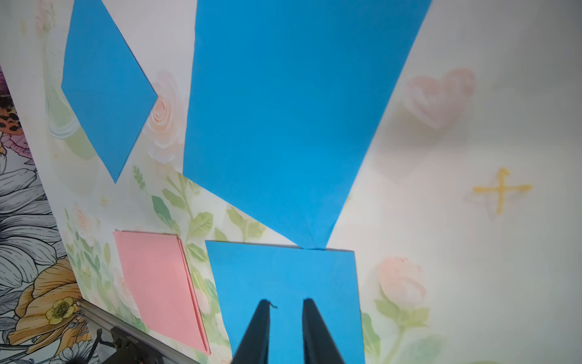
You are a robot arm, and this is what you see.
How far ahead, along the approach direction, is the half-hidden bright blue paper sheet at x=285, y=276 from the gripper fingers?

9.7 centimetres from the fingertips.

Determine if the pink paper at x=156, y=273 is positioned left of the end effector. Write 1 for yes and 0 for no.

1

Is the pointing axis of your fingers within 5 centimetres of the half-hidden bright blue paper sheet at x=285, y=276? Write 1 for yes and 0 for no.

0

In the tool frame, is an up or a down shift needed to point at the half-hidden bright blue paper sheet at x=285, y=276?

It's down in the gripper's frame.

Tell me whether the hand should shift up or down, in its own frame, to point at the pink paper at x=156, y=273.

Move the gripper down.

